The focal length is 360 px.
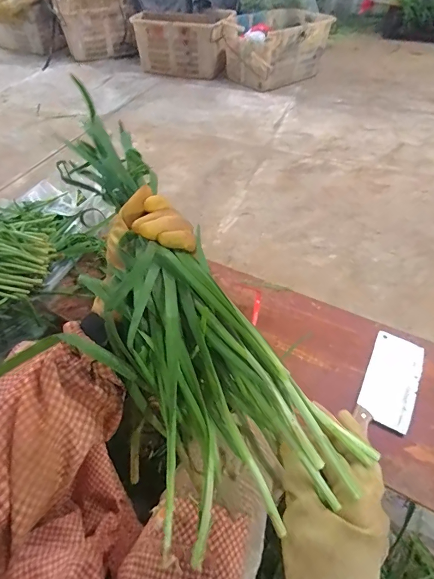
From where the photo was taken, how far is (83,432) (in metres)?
0.324

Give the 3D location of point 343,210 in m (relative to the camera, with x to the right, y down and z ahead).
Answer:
(0.545, -0.349, 1.563)

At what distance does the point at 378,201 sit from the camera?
5.230ft

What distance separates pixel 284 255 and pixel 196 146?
0.967m

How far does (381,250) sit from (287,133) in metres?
1.025

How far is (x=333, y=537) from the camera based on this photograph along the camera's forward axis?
26.1cm

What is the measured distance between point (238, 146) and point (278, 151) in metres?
0.219

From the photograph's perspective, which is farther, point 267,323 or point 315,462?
point 267,323

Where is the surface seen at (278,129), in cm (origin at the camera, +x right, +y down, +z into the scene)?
(36.0, -95.0, 208.6)

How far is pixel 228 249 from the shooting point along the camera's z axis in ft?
4.582

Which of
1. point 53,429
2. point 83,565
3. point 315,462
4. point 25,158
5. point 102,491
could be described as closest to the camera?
point 315,462

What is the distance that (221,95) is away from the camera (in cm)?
244.3

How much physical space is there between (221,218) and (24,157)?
3.507 ft

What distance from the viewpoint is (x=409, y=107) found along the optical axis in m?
2.272

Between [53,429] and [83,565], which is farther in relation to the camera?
[83,565]

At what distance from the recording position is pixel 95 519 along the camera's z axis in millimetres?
537

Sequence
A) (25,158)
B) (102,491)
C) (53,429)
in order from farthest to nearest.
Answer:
(25,158), (102,491), (53,429)

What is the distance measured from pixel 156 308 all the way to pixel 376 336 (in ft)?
1.705

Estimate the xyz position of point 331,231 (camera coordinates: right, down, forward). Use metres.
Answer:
(0.461, -0.241, 1.465)

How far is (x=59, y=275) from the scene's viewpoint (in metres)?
0.762

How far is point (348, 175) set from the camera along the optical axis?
1.743 m

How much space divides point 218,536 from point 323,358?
13.83 inches
